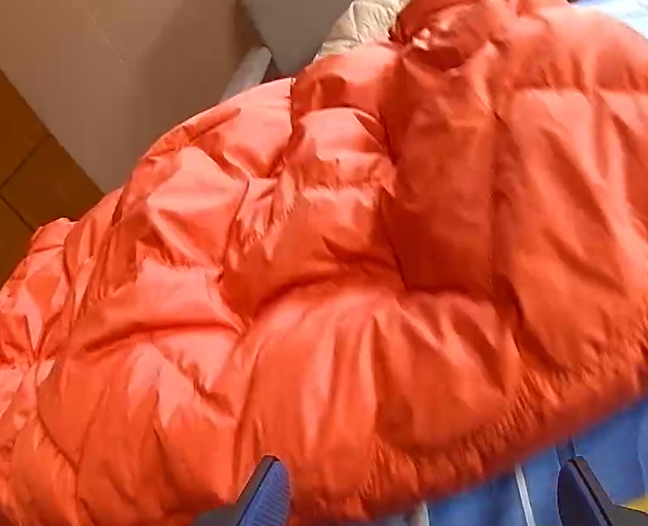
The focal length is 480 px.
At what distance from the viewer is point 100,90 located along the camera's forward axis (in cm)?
142.9

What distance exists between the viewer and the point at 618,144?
4.77 inches

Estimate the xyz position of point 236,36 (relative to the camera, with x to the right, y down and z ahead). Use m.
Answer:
(-0.285, -0.672, 1.319)

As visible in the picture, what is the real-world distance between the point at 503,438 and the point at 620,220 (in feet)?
0.23

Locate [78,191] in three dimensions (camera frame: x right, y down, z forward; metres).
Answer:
(-0.927, -0.297, 1.649)

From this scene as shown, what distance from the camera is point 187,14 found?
4.185 ft

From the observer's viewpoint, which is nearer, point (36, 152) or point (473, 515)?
point (473, 515)

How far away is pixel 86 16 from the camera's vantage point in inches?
49.49

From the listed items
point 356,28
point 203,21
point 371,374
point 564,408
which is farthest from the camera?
point 203,21

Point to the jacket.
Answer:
(410, 260)

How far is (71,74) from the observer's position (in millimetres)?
1384

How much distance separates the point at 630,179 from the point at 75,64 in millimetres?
1682

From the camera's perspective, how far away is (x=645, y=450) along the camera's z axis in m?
0.13

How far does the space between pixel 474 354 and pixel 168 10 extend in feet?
4.87

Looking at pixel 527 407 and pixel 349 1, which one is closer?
pixel 527 407

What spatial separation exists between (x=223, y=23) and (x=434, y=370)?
142.4 centimetres

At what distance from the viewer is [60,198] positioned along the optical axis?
1546 mm

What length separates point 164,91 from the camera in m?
1.44
